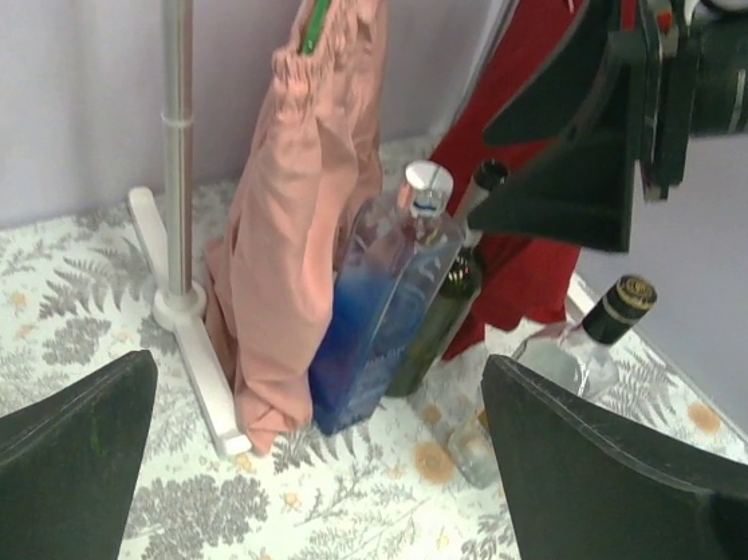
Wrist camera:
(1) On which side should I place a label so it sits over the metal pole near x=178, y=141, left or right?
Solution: left
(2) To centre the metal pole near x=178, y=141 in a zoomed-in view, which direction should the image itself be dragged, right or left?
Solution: right
